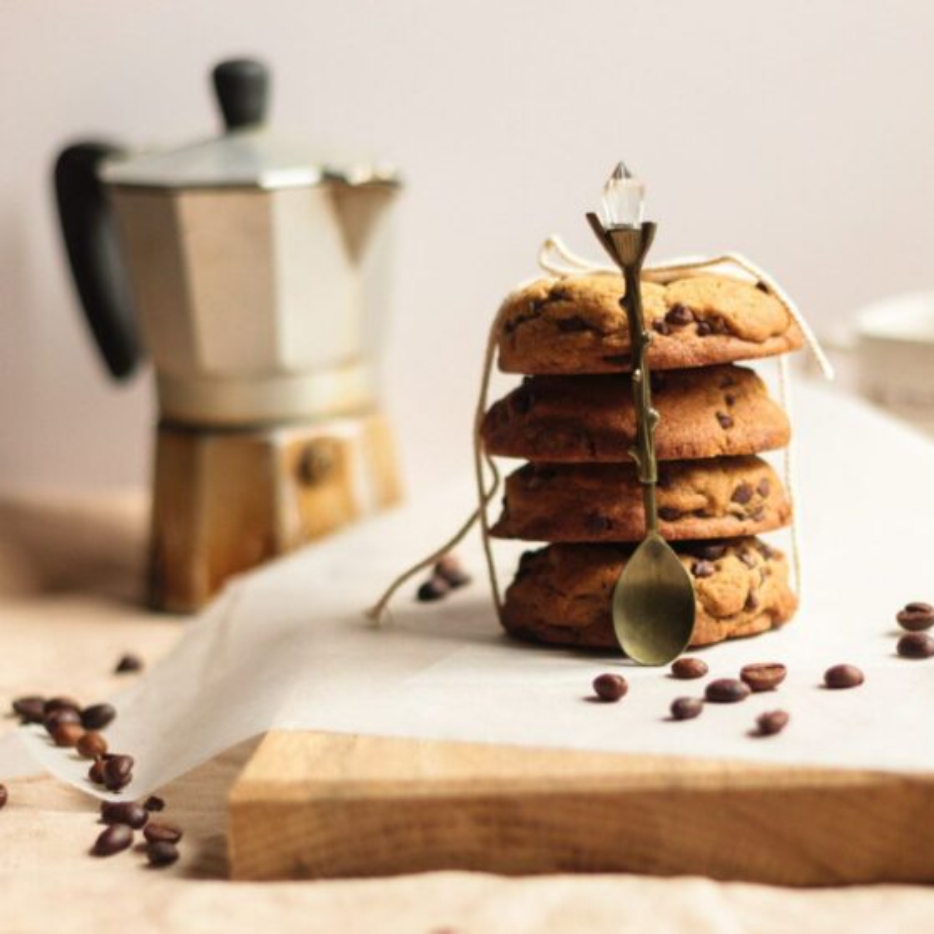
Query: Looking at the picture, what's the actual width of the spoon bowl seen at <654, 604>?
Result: Best guess: 2.1 cm.
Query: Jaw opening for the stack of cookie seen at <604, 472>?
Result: About 7.6 cm, judging by the image.
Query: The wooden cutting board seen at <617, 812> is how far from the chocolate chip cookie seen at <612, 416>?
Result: It comes to 11.6 cm.
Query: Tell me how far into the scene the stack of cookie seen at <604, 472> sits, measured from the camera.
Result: Roughly 66.5 cm from the viewpoint.
